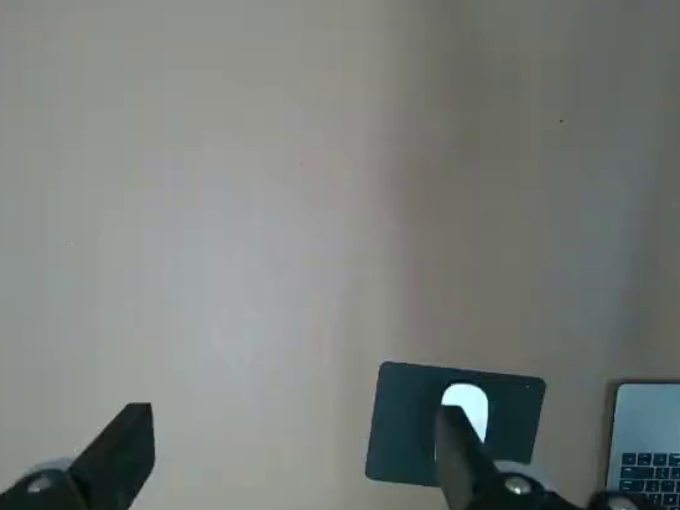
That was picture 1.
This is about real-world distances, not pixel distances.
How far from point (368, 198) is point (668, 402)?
About 449 millimeters
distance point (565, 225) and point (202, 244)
About 430 millimeters
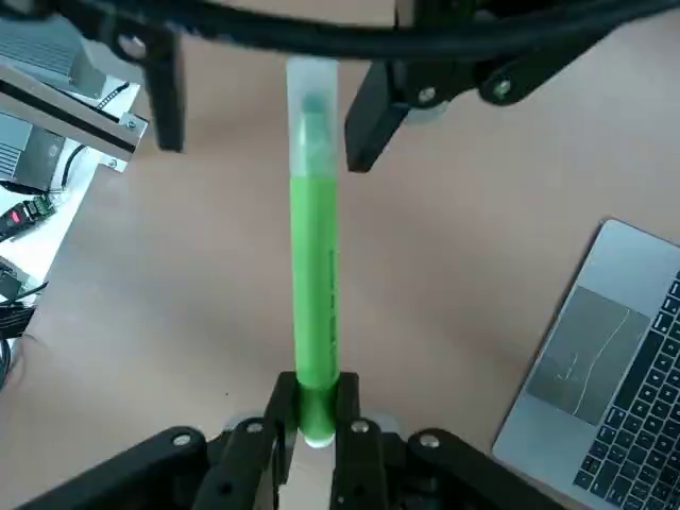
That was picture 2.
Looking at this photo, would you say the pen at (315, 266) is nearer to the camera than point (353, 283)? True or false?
True
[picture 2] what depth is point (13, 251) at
About 591 millimeters
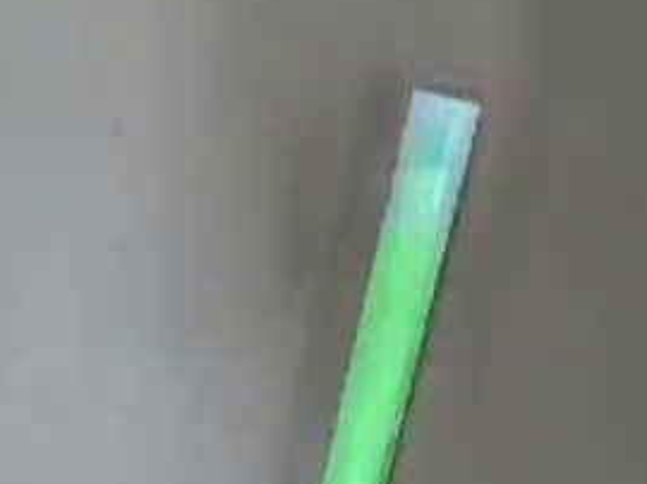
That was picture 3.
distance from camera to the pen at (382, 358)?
About 215 millimeters
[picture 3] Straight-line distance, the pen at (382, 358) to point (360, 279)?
About 19 millimeters
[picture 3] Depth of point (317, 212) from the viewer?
About 218 millimeters
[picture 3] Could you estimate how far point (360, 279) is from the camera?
About 220 millimeters
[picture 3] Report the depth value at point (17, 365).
About 233 millimeters
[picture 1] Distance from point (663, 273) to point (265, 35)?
About 542 millimeters
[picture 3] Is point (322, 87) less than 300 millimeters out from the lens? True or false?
True
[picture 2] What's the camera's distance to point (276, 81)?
About 532 millimeters
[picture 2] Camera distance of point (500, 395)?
About 479 millimeters
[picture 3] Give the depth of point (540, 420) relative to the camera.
About 222 millimeters
